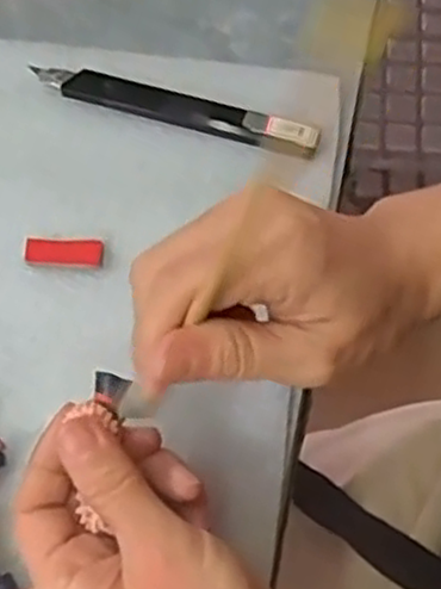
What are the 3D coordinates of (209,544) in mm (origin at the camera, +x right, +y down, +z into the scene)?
(-4, 80, 278)

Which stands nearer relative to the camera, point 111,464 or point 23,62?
point 111,464

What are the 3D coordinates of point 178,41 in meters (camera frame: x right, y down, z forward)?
(-0.021, -0.127, 0.421)

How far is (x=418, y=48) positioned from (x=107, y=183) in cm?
92.5

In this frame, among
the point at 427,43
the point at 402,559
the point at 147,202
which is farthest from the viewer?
the point at 427,43

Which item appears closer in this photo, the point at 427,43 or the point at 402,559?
the point at 402,559

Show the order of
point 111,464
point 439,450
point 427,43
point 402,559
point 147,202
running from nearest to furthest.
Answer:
point 111,464 < point 147,202 < point 402,559 < point 439,450 < point 427,43

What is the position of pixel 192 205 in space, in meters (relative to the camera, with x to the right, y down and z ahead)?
(-0.013, -0.040, 0.382)

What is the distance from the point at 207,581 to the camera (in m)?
0.270

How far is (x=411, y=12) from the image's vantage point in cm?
121.4

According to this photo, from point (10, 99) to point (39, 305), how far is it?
0.351 feet

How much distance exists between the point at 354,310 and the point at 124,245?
0.463 feet

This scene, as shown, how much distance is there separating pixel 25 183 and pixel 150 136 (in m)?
0.062

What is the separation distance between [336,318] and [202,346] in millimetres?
44

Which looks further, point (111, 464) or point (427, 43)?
point (427, 43)

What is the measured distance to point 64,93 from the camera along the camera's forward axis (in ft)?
1.312

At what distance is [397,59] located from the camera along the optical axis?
3.922 feet

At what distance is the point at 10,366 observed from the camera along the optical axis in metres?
0.361

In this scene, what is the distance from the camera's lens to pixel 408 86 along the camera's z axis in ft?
3.848

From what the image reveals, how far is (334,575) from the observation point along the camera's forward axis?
0.553 meters

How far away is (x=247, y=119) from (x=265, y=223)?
0.143 metres

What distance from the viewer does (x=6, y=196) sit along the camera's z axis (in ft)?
1.276

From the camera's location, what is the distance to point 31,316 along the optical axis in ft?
1.214
